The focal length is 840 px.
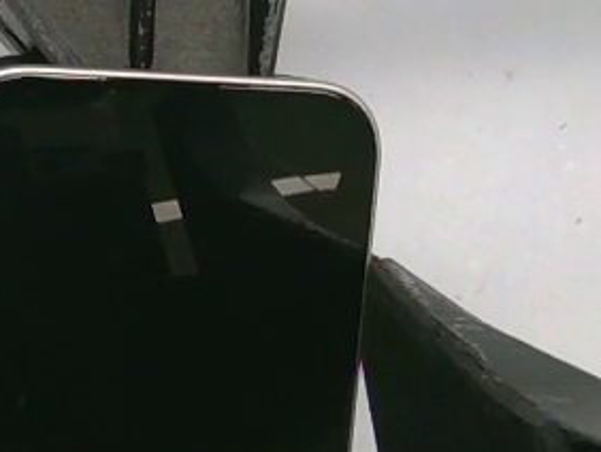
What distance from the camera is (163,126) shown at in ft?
0.434

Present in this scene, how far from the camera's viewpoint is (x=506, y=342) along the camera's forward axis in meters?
0.109

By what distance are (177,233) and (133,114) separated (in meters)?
0.021

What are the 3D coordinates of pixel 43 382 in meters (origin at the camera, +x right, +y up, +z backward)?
(-0.041, -0.025, -0.130)

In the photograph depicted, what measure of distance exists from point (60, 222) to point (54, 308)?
0.54 inches

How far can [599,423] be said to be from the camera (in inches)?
3.24

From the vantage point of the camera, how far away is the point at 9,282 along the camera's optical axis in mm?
127

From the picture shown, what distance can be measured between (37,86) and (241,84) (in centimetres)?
3.3

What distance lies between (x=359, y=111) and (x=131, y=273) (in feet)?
0.155

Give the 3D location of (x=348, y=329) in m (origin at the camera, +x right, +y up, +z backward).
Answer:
(0.008, -0.017, -0.146)

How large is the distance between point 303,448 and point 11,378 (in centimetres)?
5.1

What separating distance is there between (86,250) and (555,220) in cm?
19.0

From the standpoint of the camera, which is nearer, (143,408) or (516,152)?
(143,408)

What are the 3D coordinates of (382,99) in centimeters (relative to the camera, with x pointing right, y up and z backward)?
(2.8, 4.5, -29.8)

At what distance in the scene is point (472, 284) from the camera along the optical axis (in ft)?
0.922

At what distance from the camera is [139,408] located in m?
0.136

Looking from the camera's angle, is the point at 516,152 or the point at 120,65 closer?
the point at 120,65

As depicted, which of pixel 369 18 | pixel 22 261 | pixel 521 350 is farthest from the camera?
pixel 369 18

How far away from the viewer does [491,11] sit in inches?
11.80

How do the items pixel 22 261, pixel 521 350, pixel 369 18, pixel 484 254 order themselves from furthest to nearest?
pixel 369 18 > pixel 484 254 > pixel 22 261 > pixel 521 350

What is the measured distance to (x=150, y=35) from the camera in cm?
14.1

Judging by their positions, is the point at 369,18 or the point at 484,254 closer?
the point at 484,254

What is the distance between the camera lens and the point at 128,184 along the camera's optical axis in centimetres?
13.2
